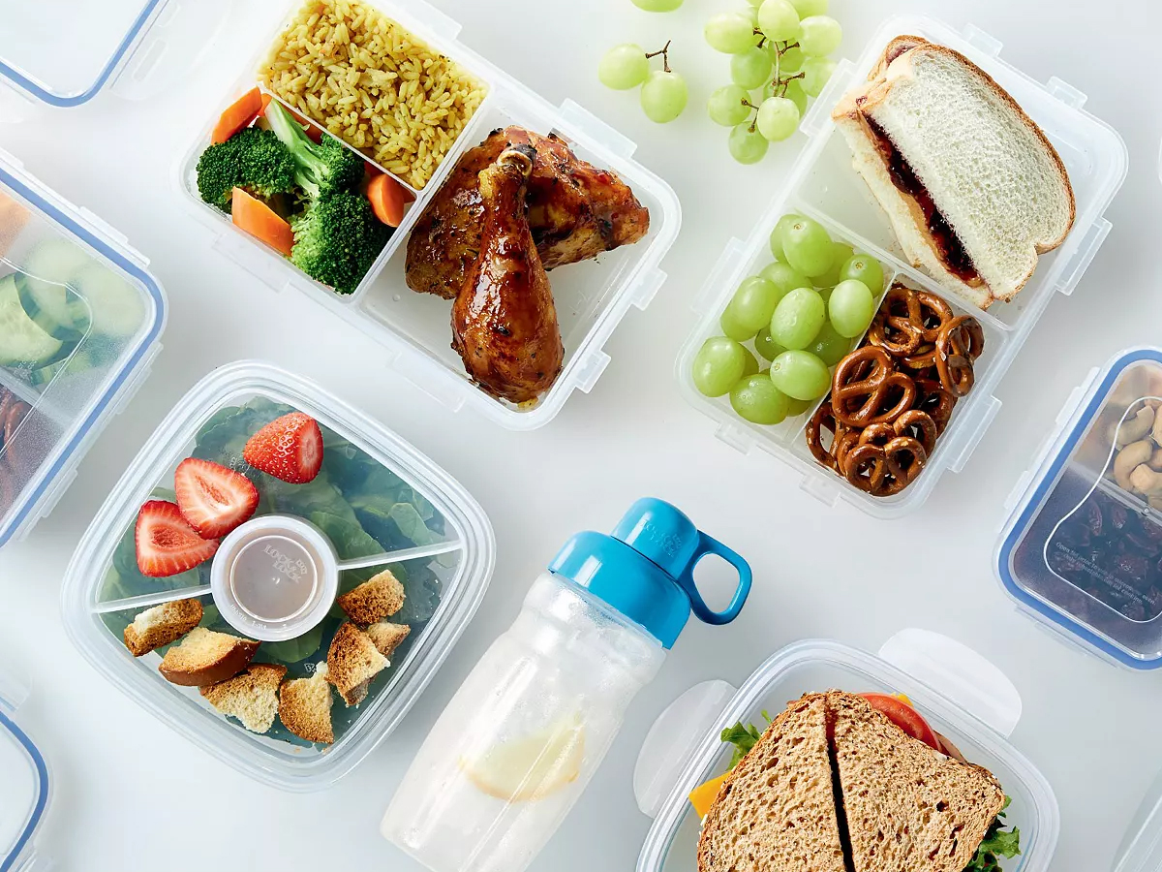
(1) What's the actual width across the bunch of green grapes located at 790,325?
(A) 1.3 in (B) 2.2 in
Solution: B
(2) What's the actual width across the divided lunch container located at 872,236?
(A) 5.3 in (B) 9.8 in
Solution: A
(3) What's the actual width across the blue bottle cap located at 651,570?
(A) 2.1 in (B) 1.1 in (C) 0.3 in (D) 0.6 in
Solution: A
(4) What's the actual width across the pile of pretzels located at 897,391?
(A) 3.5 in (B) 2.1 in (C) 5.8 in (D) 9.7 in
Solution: B
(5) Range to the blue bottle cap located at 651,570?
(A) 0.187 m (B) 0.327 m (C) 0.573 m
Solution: C
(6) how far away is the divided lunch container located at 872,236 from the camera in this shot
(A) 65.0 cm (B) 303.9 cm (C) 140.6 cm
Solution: A
